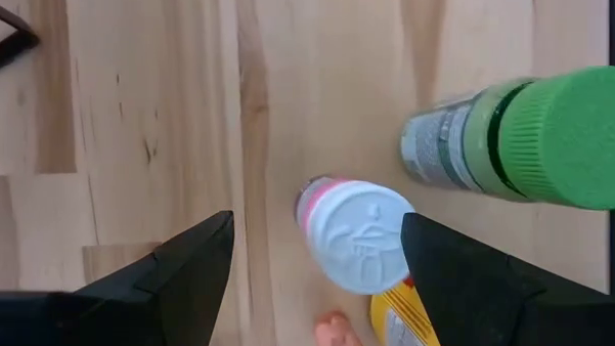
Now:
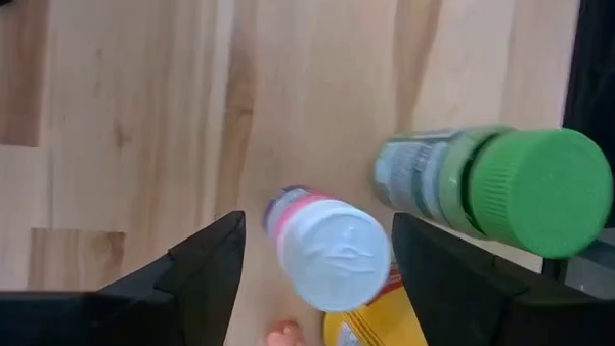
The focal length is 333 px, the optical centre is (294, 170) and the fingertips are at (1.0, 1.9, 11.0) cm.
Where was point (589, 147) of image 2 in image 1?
out of view
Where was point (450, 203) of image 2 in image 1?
[481, 167]
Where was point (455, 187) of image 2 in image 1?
[483, 150]
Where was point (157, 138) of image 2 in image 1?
[180, 148]
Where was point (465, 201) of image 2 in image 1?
[496, 162]
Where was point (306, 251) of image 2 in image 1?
[330, 236]
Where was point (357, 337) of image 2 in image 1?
[404, 319]
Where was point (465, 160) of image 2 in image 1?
[489, 119]
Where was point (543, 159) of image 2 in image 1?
[578, 103]
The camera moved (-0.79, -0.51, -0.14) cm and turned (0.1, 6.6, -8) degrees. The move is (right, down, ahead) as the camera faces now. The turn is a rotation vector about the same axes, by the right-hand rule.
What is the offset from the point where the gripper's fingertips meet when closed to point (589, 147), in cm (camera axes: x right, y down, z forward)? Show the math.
In image 1: out of view, so can't triangulate
Depth by eye ≈ 11.3 cm
Right of the camera ≈ 10.2 cm
Down from the camera ≈ -0.8 cm
From the fingertips = (right, down, depth) - fingertips = (10.2, -0.8, 11.3) - (1.0, 1.9, 11.0) = (9.2, -2.7, 0.3) cm
Is that point where the fingertips would close? no
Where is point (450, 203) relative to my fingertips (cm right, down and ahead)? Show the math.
In image 1: (481, 167)
Lens distortion: small
Corrected for the turn = (481, 167) rotated by (-0.1, -6.6, 8) degrees = (432, 190)
Parallax in x = 432 - 450 = -18 px
Pixels from centre = 432 - 294 = 138 px
Depth = (focal length × move right - pixels from centre × move ahead) / parallax = (333 × (-0.79) - 138 × (-0.14)) / (-18) = (-263.07 - (-19.32)) / (-18) = -243.75 / (-18) = 13.5 cm
Right of the camera = (x - centre x) × depth / focal length = (450 - 294) × 13.5 / 333 = 6.3 cm
Down from the camera = (y - centre y) × depth / focal length = (203 - 170) × 13.5 / 333 = 1.3 cm
From the fingertips = (right, down, depth) - fingertips = (6.3, 1.3, 13.5) - (1.0, 1.9, 11.0) = (5.3, -0.6, 2.5) cm
Is that point where the fingertips would close? no
